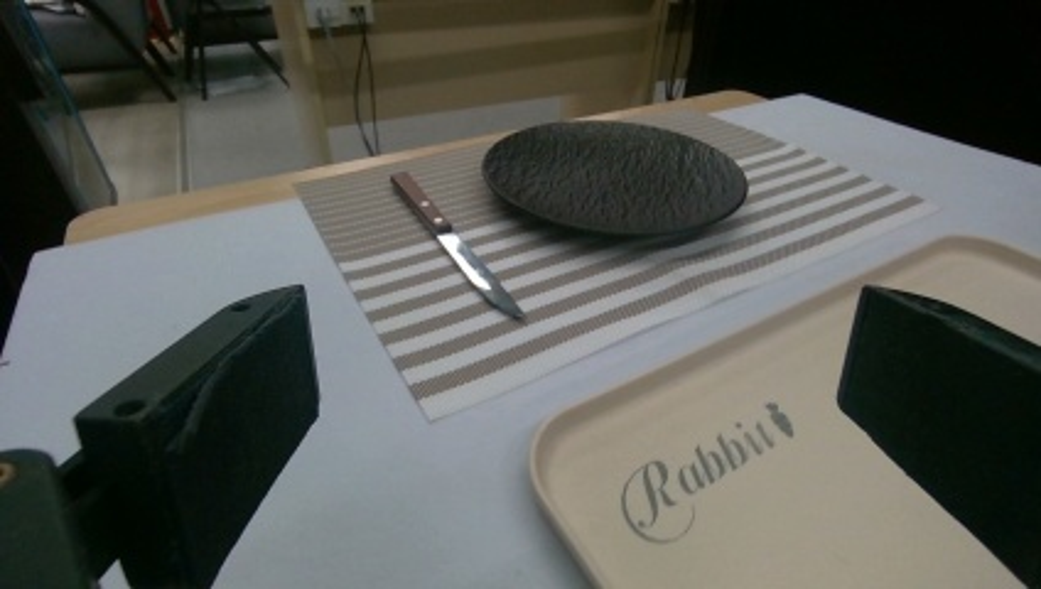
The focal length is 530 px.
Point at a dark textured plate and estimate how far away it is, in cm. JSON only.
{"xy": [622, 177], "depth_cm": 44.6}
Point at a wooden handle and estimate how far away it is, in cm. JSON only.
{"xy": [411, 190], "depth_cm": 41.8}
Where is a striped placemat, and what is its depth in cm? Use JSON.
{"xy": [597, 288], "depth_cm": 33.5}
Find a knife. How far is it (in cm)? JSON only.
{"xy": [479, 276], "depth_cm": 33.9}
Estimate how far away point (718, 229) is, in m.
0.40
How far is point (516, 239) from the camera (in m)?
0.38
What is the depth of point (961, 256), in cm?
36.6
